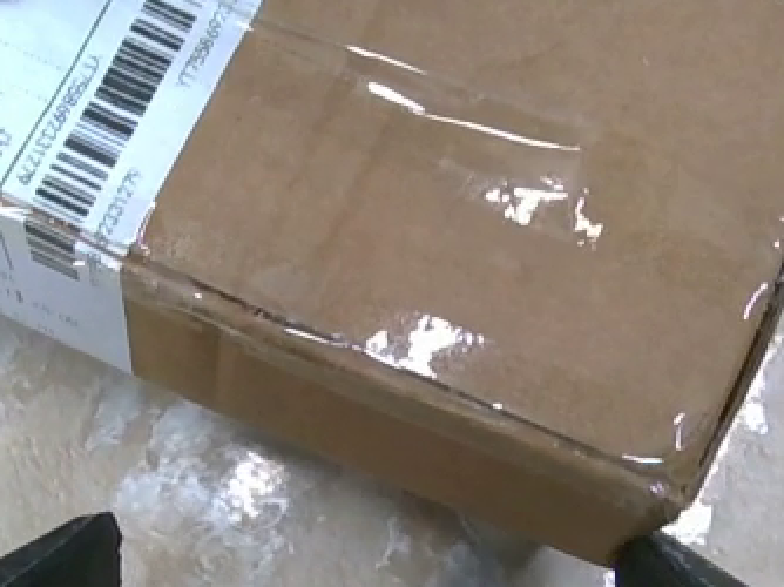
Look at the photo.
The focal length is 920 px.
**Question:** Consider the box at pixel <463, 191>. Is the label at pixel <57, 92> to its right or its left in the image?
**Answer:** Left

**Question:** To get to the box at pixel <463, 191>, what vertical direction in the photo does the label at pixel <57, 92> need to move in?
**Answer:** Down

